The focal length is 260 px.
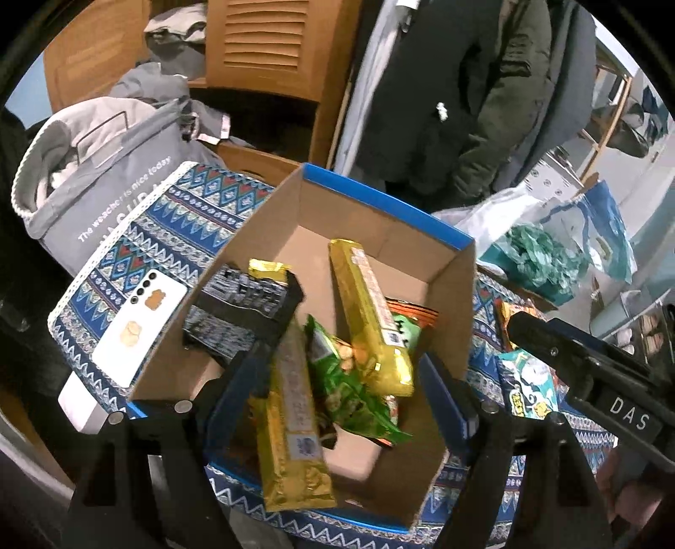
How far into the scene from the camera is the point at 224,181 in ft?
1.275

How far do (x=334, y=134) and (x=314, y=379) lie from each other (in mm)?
686

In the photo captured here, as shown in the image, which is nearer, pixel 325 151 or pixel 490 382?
pixel 490 382

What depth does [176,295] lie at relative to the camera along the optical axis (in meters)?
0.291

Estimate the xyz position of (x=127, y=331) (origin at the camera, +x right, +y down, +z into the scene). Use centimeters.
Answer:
(-26.1, 5.8, 24.3)

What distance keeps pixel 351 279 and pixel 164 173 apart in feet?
1.346

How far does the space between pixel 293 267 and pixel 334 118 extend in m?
0.519

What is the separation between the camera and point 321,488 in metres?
0.114

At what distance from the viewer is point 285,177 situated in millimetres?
740

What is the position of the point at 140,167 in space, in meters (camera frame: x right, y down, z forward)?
(-0.340, -0.204, 0.322)

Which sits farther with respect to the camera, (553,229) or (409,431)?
(553,229)

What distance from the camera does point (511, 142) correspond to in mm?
352

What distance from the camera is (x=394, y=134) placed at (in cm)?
45.0

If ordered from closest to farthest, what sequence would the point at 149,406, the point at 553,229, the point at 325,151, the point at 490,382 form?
the point at 149,406 → the point at 490,382 → the point at 553,229 → the point at 325,151

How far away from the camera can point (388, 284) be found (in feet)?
1.155

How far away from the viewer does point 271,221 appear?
0.279 metres

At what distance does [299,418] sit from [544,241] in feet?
1.926

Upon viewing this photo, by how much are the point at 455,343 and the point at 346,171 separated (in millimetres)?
538

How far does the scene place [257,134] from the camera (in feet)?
2.594

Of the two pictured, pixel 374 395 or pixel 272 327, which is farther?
pixel 374 395

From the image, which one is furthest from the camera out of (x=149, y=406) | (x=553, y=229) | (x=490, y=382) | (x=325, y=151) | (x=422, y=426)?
(x=325, y=151)

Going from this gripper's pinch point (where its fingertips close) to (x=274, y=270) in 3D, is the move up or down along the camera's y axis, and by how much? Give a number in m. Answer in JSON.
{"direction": "up", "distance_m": 0.049}

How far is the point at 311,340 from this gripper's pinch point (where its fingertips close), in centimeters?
9.0

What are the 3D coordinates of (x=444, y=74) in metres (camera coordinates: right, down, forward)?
(0.209, -0.401, 0.341)

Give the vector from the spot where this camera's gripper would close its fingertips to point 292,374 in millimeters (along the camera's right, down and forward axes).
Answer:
(-29, 26, 34)

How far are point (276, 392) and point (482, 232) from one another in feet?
1.599

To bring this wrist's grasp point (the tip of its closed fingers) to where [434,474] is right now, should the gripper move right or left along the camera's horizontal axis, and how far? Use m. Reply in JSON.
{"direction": "right", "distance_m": 0.072}
